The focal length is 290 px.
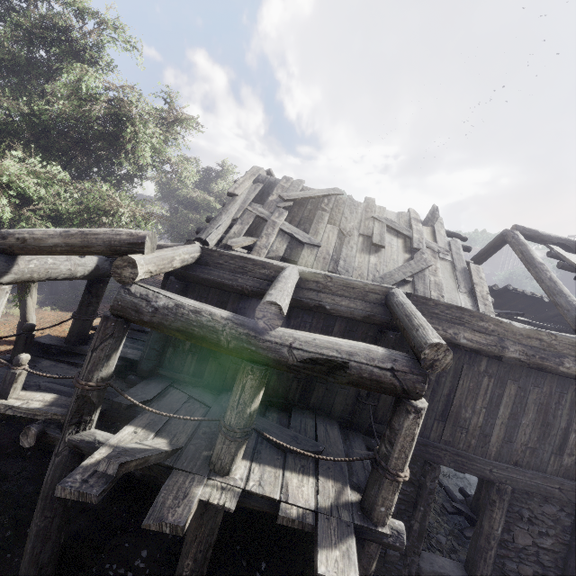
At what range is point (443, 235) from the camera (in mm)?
9188

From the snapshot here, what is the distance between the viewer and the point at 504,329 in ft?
19.5

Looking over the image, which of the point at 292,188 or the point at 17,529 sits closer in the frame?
the point at 17,529

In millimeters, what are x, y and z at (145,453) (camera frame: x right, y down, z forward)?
(-1896, 2195, 3828)

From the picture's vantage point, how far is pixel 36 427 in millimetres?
4191

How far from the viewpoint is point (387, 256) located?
26.2 ft

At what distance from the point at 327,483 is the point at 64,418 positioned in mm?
4082

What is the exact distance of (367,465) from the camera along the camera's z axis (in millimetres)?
5117

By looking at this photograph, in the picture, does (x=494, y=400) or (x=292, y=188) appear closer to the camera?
(x=494, y=400)

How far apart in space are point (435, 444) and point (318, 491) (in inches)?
125

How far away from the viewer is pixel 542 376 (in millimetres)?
5930

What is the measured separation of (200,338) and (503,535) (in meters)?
7.53

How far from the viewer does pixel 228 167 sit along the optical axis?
25.7 metres

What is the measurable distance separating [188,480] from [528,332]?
6803 mm

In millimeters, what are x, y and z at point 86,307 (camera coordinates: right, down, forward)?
(-4848, 466, 6941)

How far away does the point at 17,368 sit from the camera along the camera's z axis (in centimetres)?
452

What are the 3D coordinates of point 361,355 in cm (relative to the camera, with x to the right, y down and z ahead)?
(100, 91, 392)

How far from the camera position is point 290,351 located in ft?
12.9

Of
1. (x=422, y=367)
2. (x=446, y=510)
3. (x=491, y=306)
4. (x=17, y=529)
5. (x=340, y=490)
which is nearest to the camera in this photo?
(x=422, y=367)

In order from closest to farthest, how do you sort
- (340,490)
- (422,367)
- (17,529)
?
(422,367)
(340,490)
(17,529)

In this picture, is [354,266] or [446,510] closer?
[354,266]

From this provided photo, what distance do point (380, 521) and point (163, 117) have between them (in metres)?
13.3

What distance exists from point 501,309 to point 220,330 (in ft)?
48.5
